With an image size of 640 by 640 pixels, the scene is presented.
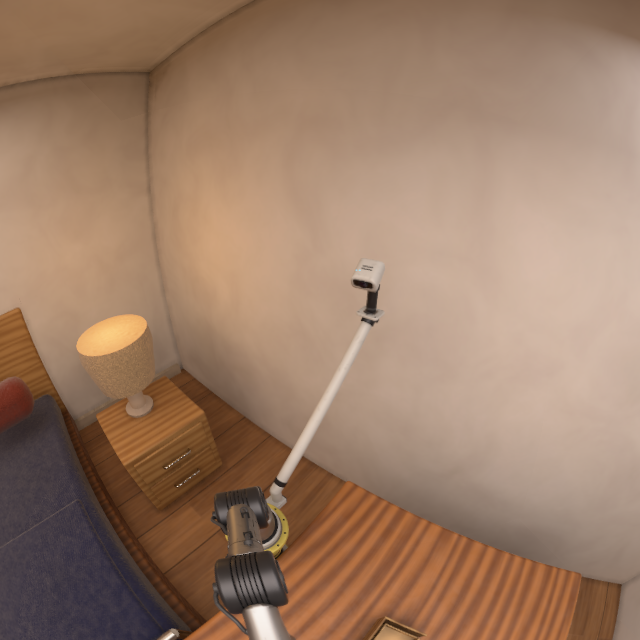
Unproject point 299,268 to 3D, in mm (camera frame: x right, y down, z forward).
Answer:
(-86, -216, 1218)

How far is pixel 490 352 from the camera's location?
849 millimetres

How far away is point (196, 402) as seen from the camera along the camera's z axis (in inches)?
87.17

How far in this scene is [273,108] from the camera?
0.970 m

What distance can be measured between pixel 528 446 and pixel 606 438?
0.322 meters

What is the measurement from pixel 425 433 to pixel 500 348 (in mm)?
518

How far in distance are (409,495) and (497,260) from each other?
1.279 m

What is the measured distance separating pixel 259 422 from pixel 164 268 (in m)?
1.388

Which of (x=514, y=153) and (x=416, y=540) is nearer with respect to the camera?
(x=514, y=153)

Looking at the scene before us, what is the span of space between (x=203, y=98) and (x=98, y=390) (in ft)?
7.333

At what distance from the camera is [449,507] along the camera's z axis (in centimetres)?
120.5

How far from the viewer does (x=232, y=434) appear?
1957 millimetres

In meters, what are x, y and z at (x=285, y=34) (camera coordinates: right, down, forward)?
(-0.138, -1.143, 0.779)

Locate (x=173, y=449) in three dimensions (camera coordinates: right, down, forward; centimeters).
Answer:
(-77.5, 68.5, 132.3)

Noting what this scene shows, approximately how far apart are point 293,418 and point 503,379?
1220 mm

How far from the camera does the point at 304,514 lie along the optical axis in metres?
1.443

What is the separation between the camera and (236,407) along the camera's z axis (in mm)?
2154

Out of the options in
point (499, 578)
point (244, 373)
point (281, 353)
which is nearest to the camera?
point (499, 578)

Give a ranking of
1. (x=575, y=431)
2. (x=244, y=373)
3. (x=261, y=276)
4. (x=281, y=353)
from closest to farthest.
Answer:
(x=575, y=431)
(x=261, y=276)
(x=281, y=353)
(x=244, y=373)

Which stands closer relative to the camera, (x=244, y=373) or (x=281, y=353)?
(x=281, y=353)

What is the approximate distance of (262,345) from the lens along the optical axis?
5.239 ft

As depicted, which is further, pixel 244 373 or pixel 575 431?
pixel 244 373

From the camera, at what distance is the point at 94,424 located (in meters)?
1.831
